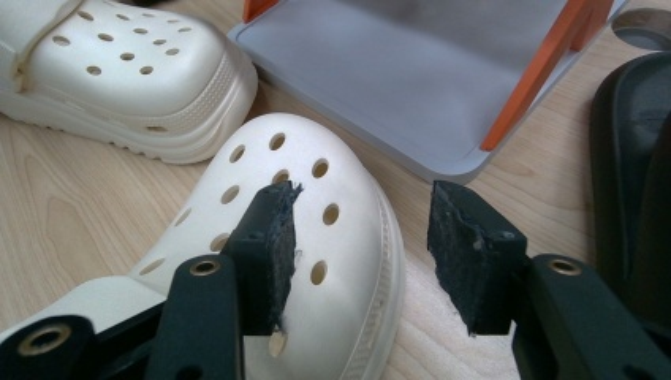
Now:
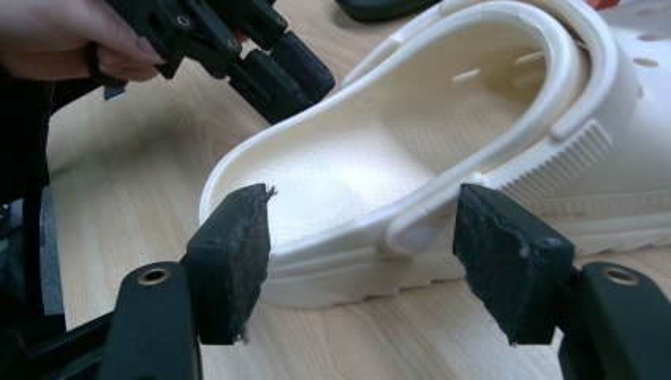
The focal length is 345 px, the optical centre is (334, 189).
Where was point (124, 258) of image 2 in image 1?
out of view
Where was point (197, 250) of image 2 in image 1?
on the gripper
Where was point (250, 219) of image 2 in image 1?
on the gripper
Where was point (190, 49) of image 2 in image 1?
moved
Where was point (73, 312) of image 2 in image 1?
out of view
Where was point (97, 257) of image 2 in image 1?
out of view
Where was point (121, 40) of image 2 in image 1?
out of view
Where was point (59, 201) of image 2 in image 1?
out of view
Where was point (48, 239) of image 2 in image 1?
out of view
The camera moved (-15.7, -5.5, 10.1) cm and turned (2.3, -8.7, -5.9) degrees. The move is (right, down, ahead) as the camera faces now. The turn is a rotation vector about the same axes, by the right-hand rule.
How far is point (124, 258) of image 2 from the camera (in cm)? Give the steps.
In image 1: out of view, so can't triangulate
Estimated depth ≈ 21.2 cm
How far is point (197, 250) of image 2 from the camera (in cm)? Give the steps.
In image 1: it moves with the camera, so can't triangulate
Estimated depth ≈ 6.8 cm
